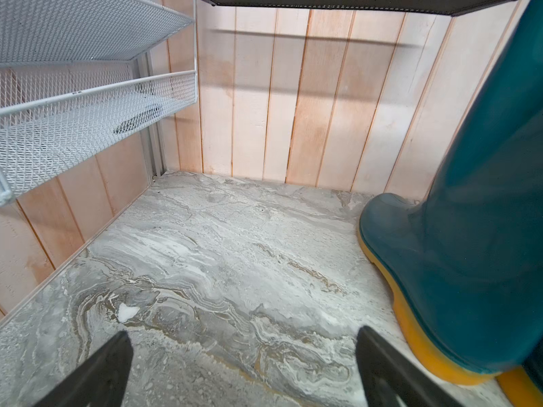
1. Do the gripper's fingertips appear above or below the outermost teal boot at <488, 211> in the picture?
In the picture, the gripper's fingertips are below the outermost teal boot at <488, 211>.
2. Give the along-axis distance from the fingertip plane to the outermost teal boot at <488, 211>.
76 millimeters.
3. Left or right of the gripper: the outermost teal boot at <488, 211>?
The answer is right.
